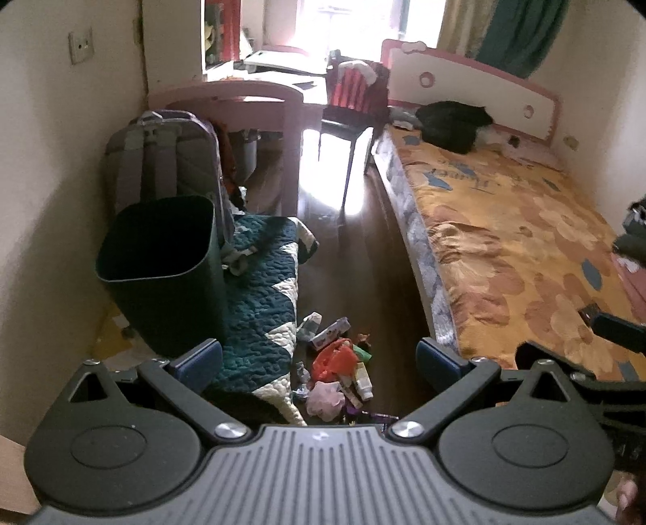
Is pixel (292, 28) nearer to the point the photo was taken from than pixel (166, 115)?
no
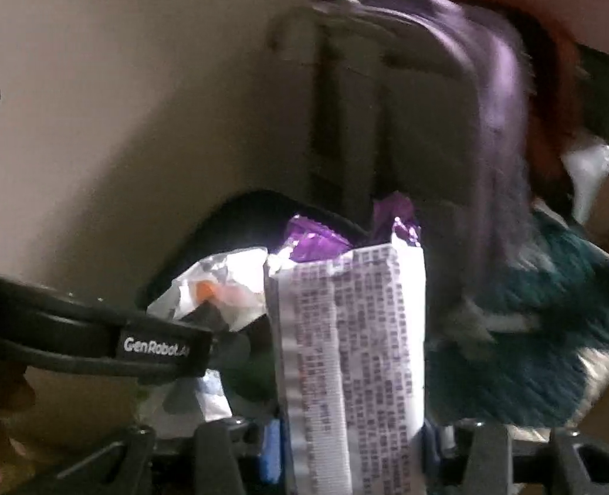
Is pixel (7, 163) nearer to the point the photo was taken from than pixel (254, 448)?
no
